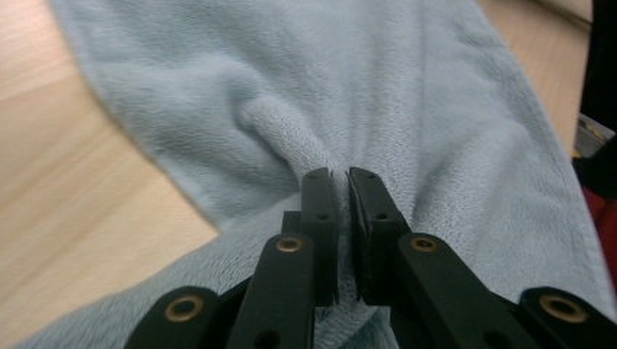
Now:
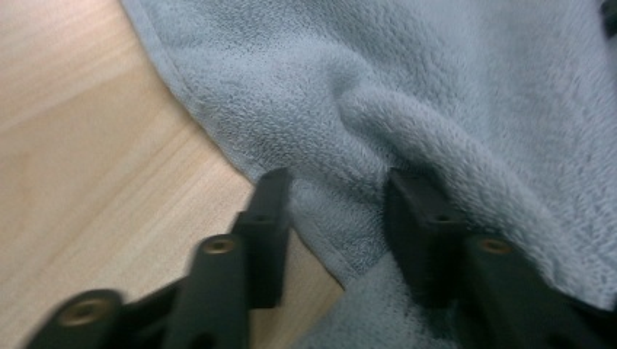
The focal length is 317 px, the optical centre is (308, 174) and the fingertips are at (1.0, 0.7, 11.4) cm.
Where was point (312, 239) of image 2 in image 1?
[208, 210]
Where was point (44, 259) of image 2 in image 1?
out of view
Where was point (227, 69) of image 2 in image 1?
[144, 79]
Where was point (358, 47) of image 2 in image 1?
[258, 66]
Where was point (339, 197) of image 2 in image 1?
[232, 179]
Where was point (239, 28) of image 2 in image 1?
[160, 48]
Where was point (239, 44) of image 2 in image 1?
[159, 61]
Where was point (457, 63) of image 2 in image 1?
[329, 71]
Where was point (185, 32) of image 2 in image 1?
[114, 51]
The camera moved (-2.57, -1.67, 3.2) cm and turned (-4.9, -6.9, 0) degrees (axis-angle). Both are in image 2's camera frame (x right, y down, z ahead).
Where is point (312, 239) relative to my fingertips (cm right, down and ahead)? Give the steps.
In image 1: (208, 210)
Lens distortion: small
Corrected for the turn = (208, 210) rotated by (4.9, 6.9, 0) degrees = (249, 182)
Disparity in x = 249 - 312 = -63 px
Pixels from centre = 249 - 308 = -59 px
Depth = (focal length × move right - pixels from centre × move ahead) / disparity = (317 × (-2.57) - (-59) × 3.2) / (-63) = (-814.69 - (-188.8)) / (-63) = -625.89 / (-63) = 9.9 cm
Right of the camera = (x - centre x) × depth / focal length = (312 - 308) × 9.9 / 317 = 0.1 cm
Down from the camera = (y - centre y) × depth / focal length = (239 - 174) × 9.9 / 317 = 2.0 cm
From the fingertips = (right, down, depth) - fingertips = (0.1, 2.0, 9.9) - (1.0, 0.7, 11.4) = (-0.9, 1.3, -1.5) cm
Would the fingertips close on that exact spot? yes
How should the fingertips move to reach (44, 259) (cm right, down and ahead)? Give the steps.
In image 1: out of view, so can't triangulate
Estimated depth ≈ 9.7 cm
Right of the camera = (x - centre x) × depth / focal length = (44 - 308) × 9.7 / 317 = -8.1 cm
Down from the camera = (y - centre y) × depth / focal length = (259 - 174) × 9.7 / 317 = 2.6 cm
From the fingertips = (right, down, depth) - fingertips = (-8.1, 2.6, 9.7) - (1.0, 0.7, 11.4) = (-9.1, 1.9, -1.7) cm
Would the fingertips close on that exact spot? no
